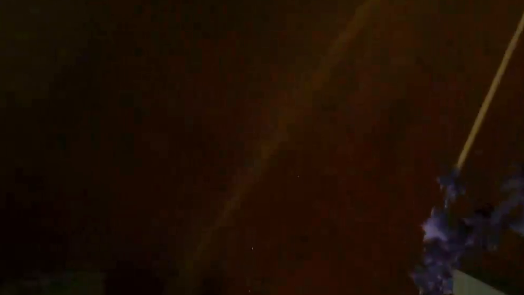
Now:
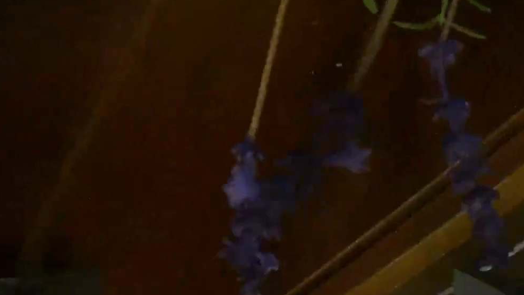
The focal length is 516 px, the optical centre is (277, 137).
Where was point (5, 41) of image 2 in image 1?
[182, 93]
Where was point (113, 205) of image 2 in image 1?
[280, 261]
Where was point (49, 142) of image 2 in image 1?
[213, 188]
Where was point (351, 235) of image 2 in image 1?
out of view
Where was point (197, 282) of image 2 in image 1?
out of view
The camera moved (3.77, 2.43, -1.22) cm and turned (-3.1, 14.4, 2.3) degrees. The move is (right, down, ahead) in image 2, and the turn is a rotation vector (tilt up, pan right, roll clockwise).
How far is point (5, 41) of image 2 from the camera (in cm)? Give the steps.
Match in image 1: (182, 93)
Lens distortion: too large to triangulate
Depth by eye ≈ 41.7 cm
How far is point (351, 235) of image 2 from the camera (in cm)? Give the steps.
Match in image 1: out of view, so can't triangulate
Depth by eye ≈ 22.6 cm
